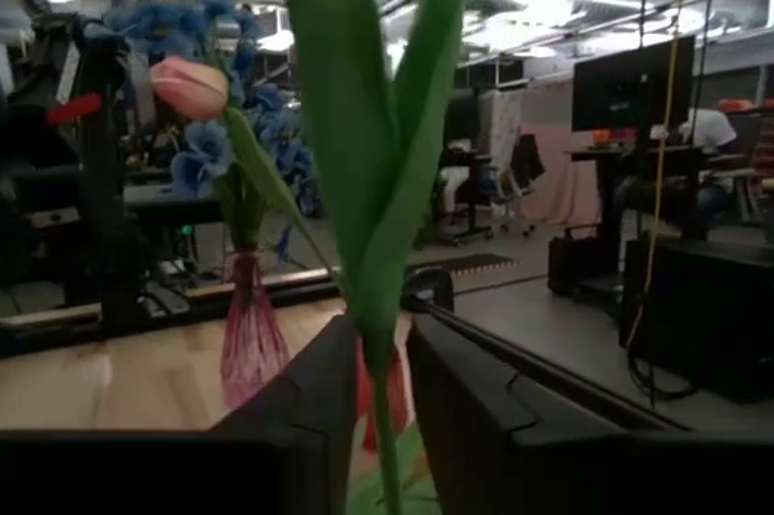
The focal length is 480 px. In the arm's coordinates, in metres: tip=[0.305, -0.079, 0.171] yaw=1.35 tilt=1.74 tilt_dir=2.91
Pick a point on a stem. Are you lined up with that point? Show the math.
Stem: at (379, 371)
Spot straight below the gripper: (386, 333)
Error right in the image ~ -0.002 m
Error up in the image ~ 0.001 m
Image right, in the arm's axes = (cos(yaw), sin(yaw)) = (cos(1.35), sin(1.35)) = (0.219, 0.976)
Image up, in the arm's axes = (-sin(yaw), cos(yaw)) = (-0.976, 0.219)
Move = error right * image right + error up * image up = -0.002 * (0.219, 0.976) + 0.001 * (-0.976, 0.219) = (-0.001, -0.002) m
Target = tip + move = (0.305, -0.079) + (-0.001, -0.002) = (0.304, -0.081) m
Distance to move = sqrt((-0.001)**2 + (-0.002)**2) = 0.002 m
Lined up (within 0.02 m)? 0.002 < 0.02, so yes
